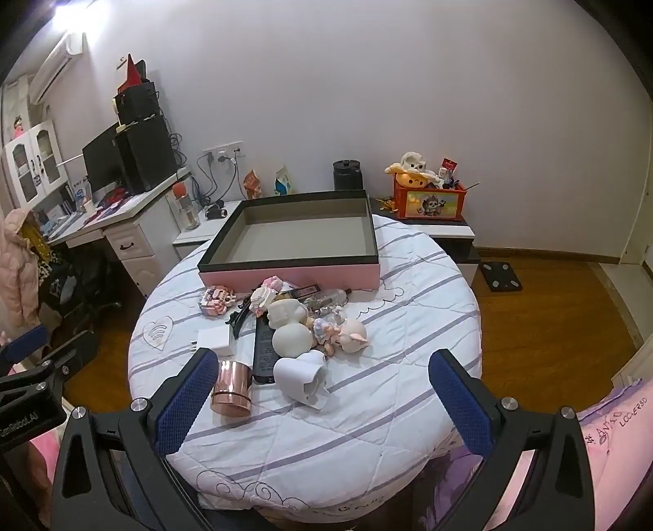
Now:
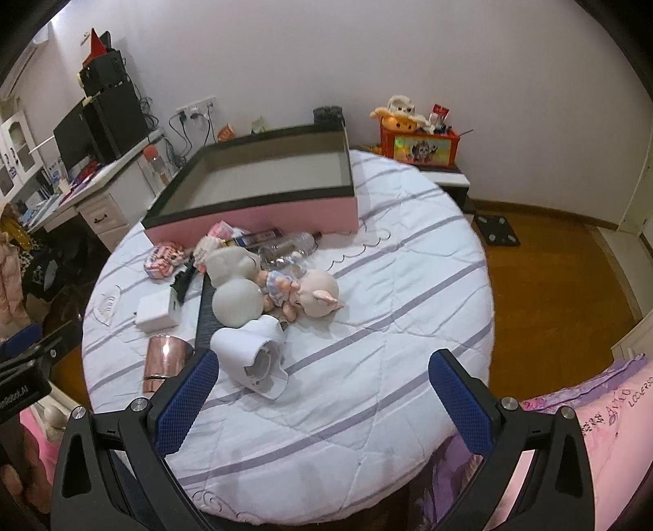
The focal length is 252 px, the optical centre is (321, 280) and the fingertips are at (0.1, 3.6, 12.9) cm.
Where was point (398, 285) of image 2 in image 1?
[409, 330]
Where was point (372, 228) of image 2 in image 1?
[390, 286]
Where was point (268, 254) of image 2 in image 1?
[314, 305]
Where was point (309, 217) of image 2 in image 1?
[342, 277]
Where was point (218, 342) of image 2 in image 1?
[281, 367]
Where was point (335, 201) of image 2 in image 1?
[363, 266]
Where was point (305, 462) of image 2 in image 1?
[340, 455]
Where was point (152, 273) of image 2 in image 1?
[206, 310]
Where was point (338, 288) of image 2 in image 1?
[366, 332]
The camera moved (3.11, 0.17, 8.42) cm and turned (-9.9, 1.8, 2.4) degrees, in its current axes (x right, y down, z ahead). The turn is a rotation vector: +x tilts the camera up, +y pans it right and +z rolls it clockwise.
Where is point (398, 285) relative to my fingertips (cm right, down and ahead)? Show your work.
In image 1: (409, 330)
Lens distortion: small
Without the rotation = (409, 330) rotated by (9.9, -1.8, -2.4) degrees = (400, 282)
Parallax in y = 282 - 285 = -3 px, too small to triangulate
Depth ≈ 23.2 cm
Right of the camera ≈ 7.4 cm
Down from the camera ≈ 0.5 cm
From the fingertips = (right, down, depth) - fingertips = (7.4, 0.5, 23.2) - (0.1, 3.6, 12.9) = (7.3, -3.1, 10.3) cm
If I closed now, would that point be between the fingertips? no
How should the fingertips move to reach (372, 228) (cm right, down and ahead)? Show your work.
In image 1: (390, 286)
Lens distortion: too large to triangulate
Depth ≈ 28.5 cm
Right of the camera ≈ 5.9 cm
Down from the camera ≈ -6.0 cm
From the fingertips = (right, down, depth) - fingertips = (5.9, -6.0, 28.5) - (0.1, 3.6, 12.9) = (5.8, -9.6, 15.6) cm
If I closed now, would that point be between the fingertips? no
